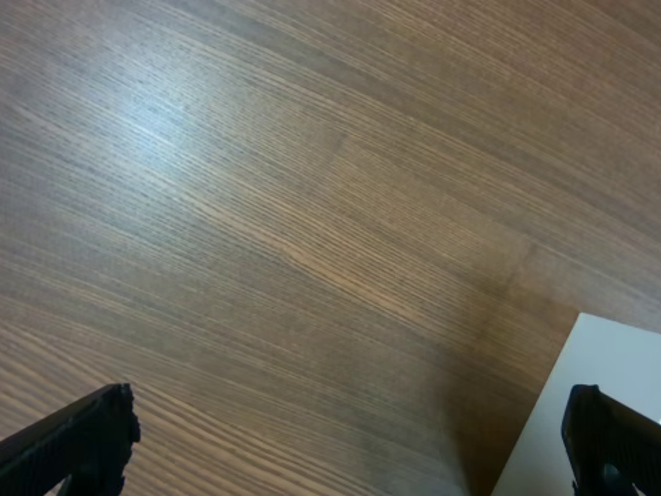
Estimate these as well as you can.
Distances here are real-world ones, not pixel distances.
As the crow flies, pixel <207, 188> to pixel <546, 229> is 25.5 centimeters.
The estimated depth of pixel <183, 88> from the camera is 31.3 centimeters.
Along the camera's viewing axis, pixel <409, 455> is 33.5 centimeters out.
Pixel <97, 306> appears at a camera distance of 31.3 centimeters.
